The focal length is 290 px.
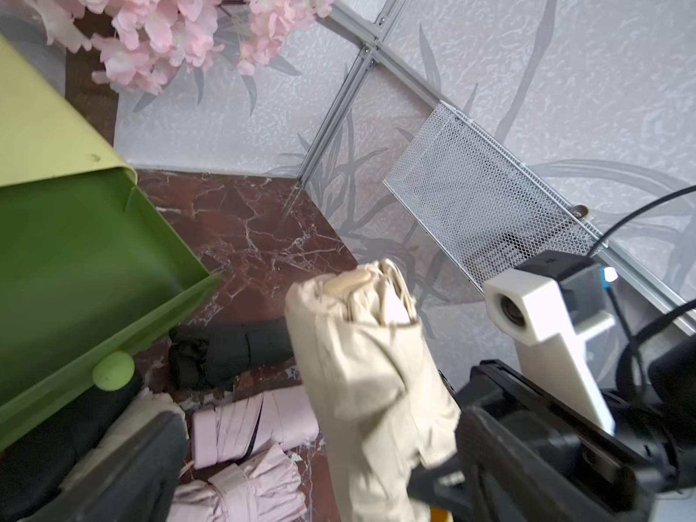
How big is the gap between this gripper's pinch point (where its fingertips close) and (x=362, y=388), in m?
0.033

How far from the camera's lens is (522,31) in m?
0.570

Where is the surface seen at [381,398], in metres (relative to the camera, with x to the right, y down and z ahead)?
(0.014, 0.056, 0.128)

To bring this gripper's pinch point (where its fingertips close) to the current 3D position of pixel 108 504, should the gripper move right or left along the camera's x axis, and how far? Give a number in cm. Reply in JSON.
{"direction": "left", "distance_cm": 4.4}

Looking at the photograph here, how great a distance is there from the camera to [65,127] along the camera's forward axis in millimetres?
216

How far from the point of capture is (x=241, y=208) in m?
0.639

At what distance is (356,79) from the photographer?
0.756 m

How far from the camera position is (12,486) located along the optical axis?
0.666 feet

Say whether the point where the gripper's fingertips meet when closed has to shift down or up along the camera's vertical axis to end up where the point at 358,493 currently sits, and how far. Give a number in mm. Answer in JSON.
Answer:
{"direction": "down", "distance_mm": 54}

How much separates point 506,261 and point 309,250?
0.404 metres

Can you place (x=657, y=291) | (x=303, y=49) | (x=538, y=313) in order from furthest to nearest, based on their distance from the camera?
(x=303, y=49) > (x=657, y=291) > (x=538, y=313)

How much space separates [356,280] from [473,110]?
0.640m

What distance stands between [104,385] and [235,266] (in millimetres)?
362

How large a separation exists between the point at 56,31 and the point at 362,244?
0.701 m

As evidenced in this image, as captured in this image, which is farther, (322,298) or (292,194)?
(292,194)

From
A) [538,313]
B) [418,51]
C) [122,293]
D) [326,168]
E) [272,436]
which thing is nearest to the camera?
[538,313]

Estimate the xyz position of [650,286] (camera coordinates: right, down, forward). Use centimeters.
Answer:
(47.2, 3.8, 50.9)

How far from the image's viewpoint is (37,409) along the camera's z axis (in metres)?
0.147

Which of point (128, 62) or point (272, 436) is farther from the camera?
point (272, 436)

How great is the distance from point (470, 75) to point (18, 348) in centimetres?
77.5

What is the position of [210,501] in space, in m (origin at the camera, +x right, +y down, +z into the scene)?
(-0.132, 0.215, 0.267)

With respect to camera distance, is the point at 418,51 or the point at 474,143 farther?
the point at 418,51

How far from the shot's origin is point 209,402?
364 mm

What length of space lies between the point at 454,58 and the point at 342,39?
0.830 feet

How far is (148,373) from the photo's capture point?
341 mm

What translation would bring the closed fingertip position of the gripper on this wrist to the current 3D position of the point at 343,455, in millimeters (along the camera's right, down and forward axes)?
(7, 37, 45)

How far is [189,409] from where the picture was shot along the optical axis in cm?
34.7
